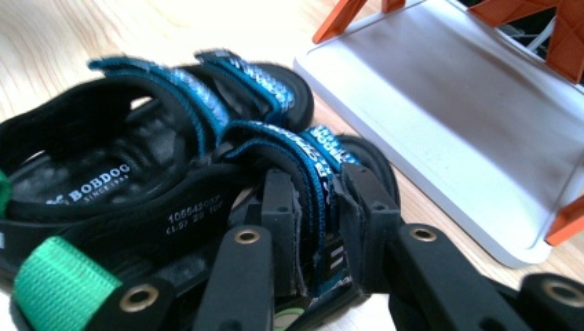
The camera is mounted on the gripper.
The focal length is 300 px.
strap pixel: [317, 171]
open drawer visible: No.
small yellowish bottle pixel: Not in the image.
